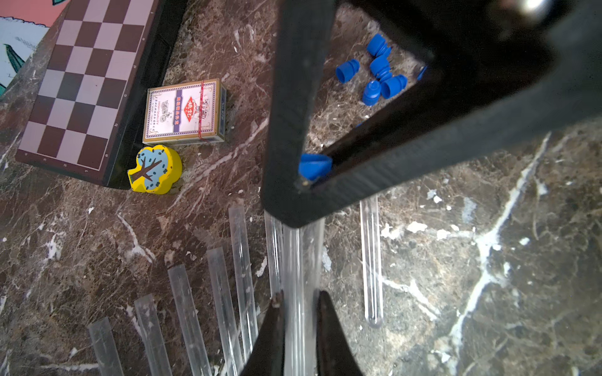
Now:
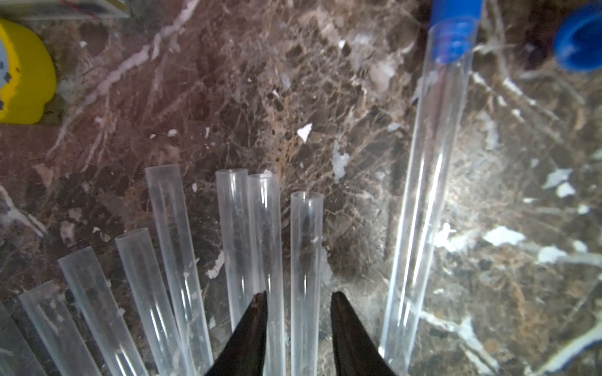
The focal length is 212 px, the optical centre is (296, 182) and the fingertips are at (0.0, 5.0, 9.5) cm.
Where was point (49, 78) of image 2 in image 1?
[179, 170]
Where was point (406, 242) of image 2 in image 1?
[367, 237]
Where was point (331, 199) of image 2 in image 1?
[325, 217]
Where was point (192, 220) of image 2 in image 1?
[249, 239]
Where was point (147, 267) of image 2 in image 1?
[219, 273]
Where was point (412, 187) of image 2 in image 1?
[364, 205]
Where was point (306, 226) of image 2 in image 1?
[313, 235]
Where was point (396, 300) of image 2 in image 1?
[369, 274]
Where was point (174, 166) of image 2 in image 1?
[241, 209]
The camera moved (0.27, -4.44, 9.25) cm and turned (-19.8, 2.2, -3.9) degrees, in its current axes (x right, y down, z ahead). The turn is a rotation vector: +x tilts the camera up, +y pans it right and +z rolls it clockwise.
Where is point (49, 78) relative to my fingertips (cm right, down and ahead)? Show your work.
In image 1: (179, 170)
Lens distortion: small
With the camera's turn undone = (179, 170) rotated by (19.8, -2.2, 3.9) degrees = (160, 81)
Parallax in x = 160 − 49 = 111 px
Pixels from centre = 160 − 296 = -136 px
Depth = (focal length × move right − pixels from centre × move ahead) / parallax = (212 × 0.27 − (-136) × 9.25) / 111 = (57.24 − (-1258)) / 111 = 1315.24 / 111 = 11.8 cm
Right of the camera ≈ -13.9 cm
Down from the camera ≈ -5.5 cm
Offset = (right, down, depth) − fingertips = (-13.9, -5.5, 11.8) − (0.0, 5.0, 9.5) = (-13.9, -10.5, 2.3) cm
Between the fingers? no
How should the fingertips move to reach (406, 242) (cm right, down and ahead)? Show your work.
In image 1: (367, 237)
Lens distortion: small
With the camera's turn undone = (367, 237) rotated by (19.8, -2.2, 3.9) degrees = (355, 167)
Parallax in y = 167 − 242 = -75 px
Pixels from centre = 167 − 182 = -15 px
Depth = (focal length × move down − pixels from centre × move ahead) / parallax = (212 × (-4.44) − (-15) × 9.25) / (-75) = (-941.28 − (-138.75)) / (-75) = -802.53 / (-75) = 10.7 cm
Right of the camera ≈ 5.6 cm
Down from the camera ≈ 2.8 cm
Offset = (right, down, depth) − fingertips = (5.6, 2.8, 10.7) − (0.0, 5.0, 9.5) = (5.6, -2.2, 1.2) cm
Between the fingers? no
